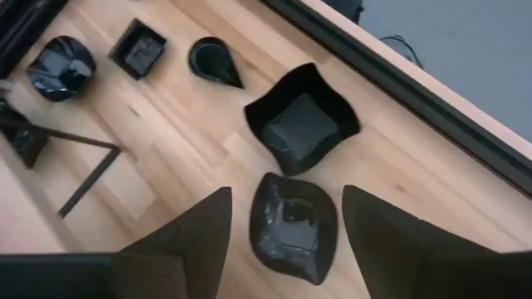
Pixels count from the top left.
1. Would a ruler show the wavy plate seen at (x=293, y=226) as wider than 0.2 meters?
Nope.
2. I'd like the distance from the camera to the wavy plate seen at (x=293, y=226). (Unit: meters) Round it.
0.26 meters.
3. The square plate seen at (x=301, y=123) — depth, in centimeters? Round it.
29 centimeters.
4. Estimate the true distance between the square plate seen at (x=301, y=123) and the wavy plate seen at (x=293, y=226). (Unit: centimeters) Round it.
11 centimeters.
